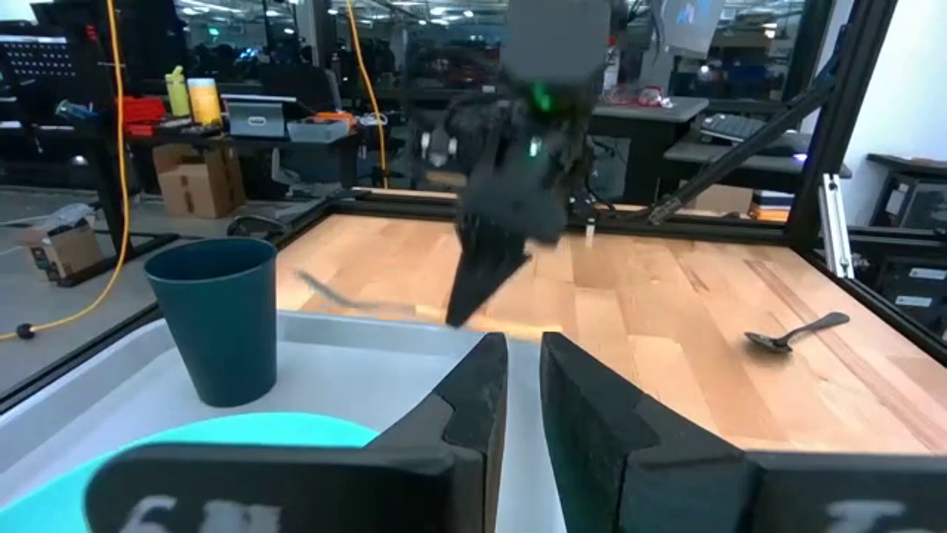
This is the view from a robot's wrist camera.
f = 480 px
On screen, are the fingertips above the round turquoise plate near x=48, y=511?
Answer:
Yes.
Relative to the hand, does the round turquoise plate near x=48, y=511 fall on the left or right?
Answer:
Left.
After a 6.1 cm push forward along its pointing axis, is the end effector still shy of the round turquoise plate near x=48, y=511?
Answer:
Yes.
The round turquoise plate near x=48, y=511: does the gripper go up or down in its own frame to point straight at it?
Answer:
Down.
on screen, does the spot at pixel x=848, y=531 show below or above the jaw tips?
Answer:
Below.
